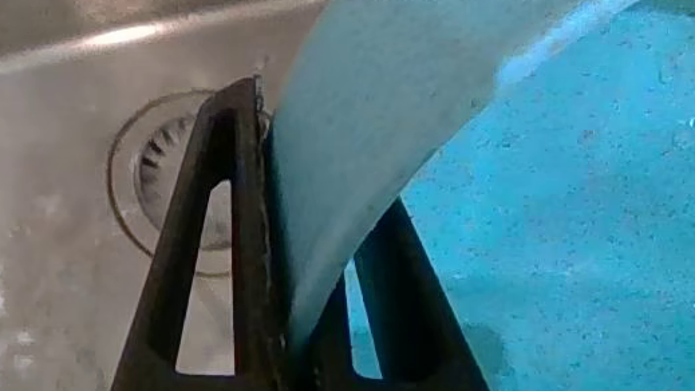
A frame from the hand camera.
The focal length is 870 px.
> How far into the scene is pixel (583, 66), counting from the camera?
Roughly 153 mm.
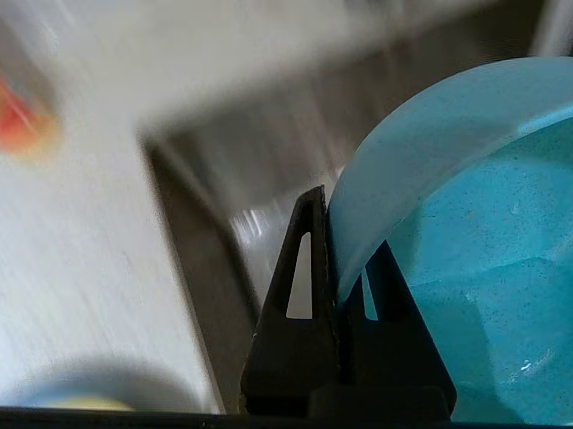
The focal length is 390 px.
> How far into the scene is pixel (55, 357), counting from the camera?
Roughly 276 mm.
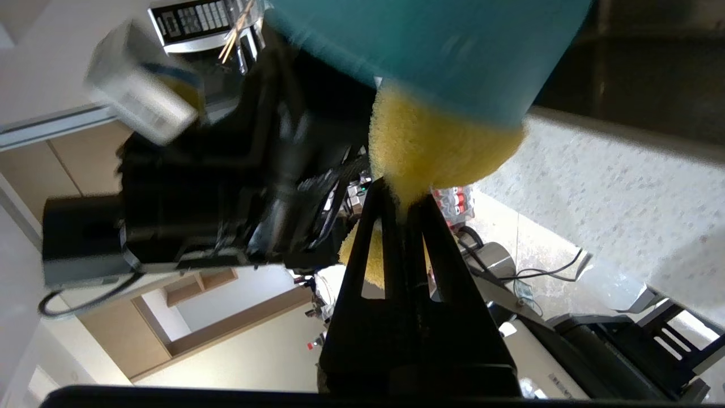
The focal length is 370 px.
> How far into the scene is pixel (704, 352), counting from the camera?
Roughly 702 mm.
